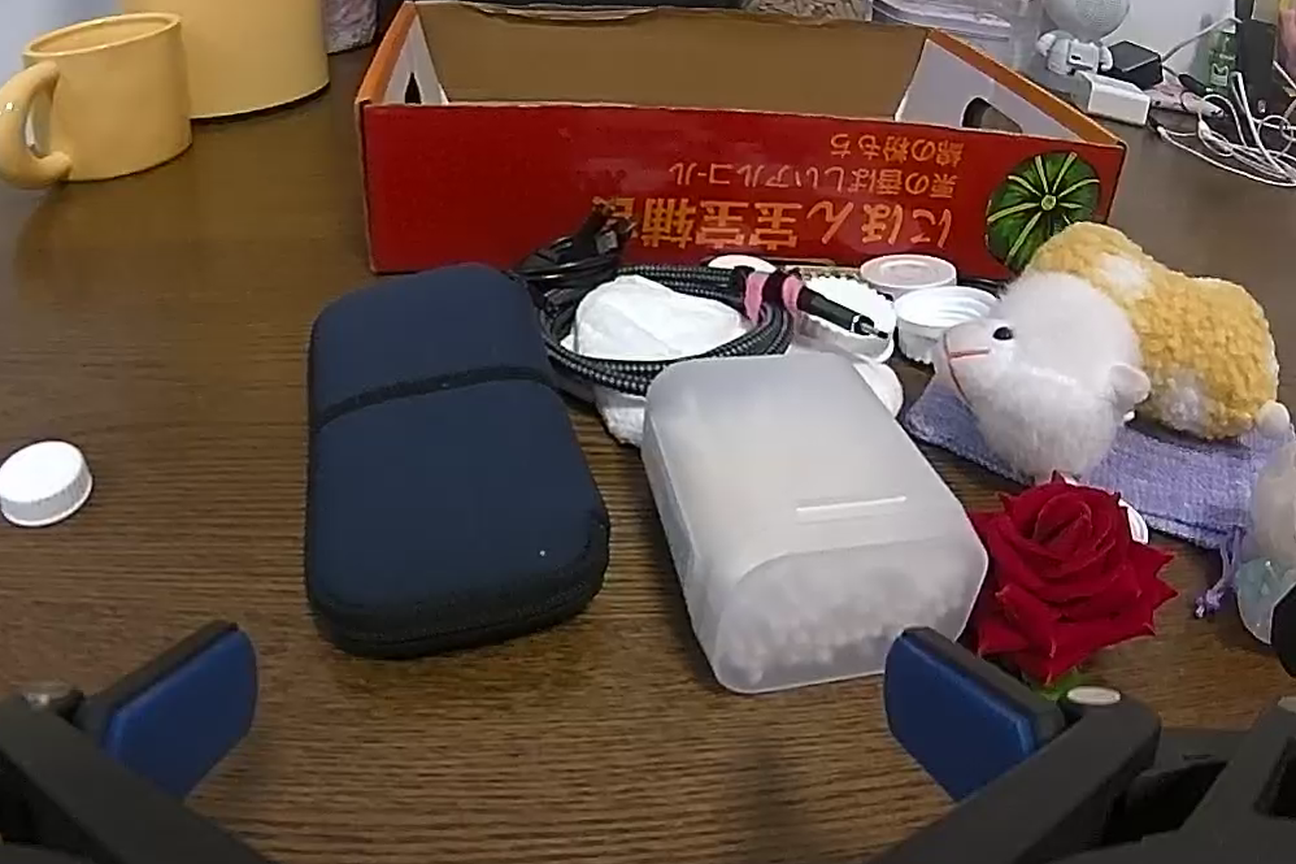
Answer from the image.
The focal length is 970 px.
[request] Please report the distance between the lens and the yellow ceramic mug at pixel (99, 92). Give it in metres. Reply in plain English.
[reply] Measured from the camera, the yellow ceramic mug at pixel (99, 92) is 0.456 metres away.
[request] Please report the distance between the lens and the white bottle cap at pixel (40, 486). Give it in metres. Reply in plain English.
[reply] Measured from the camera, the white bottle cap at pixel (40, 486) is 0.251 metres away.
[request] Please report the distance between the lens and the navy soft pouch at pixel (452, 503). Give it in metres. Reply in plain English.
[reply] Measured from the camera, the navy soft pouch at pixel (452, 503) is 0.227 metres away.
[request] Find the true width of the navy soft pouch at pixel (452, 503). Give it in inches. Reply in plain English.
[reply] The width across the navy soft pouch at pixel (452, 503) works out to 2.7 inches.
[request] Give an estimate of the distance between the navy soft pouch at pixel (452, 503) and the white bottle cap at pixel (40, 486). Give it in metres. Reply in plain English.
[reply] The 3D distance between the navy soft pouch at pixel (452, 503) and the white bottle cap at pixel (40, 486) comes to 0.129 metres.
